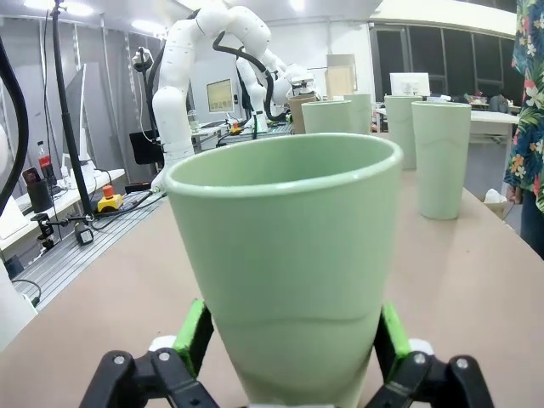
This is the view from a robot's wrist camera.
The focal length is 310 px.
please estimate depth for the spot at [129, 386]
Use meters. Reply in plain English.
The depth of the spot at [129, 386] is 0.078m.
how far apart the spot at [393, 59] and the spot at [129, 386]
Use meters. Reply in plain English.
Straight-line distance, the spot at [393, 59] to the spot at [129, 386]: 5.968m.
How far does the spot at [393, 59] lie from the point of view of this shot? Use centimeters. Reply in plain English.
The camera is separated from the spot at [393, 59] by 477.0cm.
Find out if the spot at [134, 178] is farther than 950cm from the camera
no
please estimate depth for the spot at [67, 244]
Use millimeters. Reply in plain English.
From the lens, the spot at [67, 244] is about 835mm away.
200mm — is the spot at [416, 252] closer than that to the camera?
no
